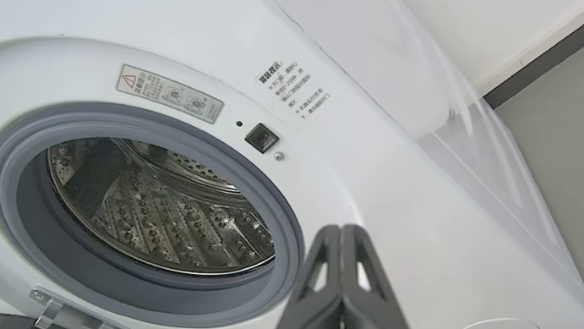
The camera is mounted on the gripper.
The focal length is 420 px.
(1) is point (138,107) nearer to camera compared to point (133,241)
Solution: yep
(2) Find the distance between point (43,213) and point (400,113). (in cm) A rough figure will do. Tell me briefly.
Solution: They're about 44 centimetres apart.
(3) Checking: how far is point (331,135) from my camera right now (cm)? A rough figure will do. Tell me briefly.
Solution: Approximately 34 centimetres.
